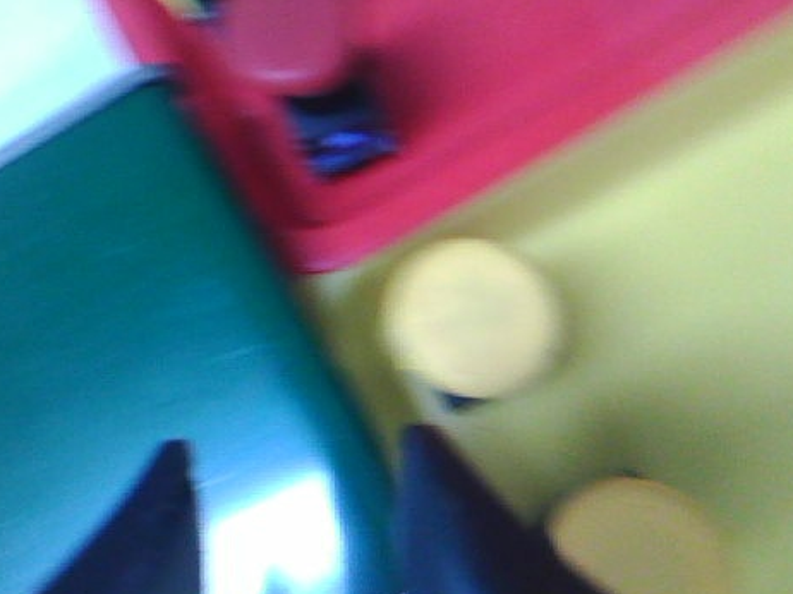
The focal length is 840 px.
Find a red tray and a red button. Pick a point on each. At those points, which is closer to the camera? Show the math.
Red tray: pixel (524, 6), depth ≈ 29.1 cm
Red button: pixel (284, 18), depth ≈ 22.2 cm
Depths: 22.2 < 29.1
Closer to the camera: red button
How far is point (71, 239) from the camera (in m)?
0.23
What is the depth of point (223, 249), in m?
0.23
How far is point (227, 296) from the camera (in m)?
0.22
